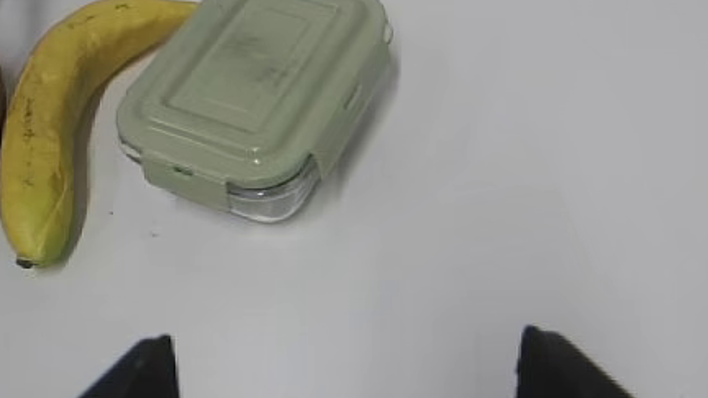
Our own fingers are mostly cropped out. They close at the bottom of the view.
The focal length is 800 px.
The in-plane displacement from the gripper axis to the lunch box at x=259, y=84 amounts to 4 centimetres to the left and 3 centimetres down.
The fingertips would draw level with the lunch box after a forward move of 29 centimetres.
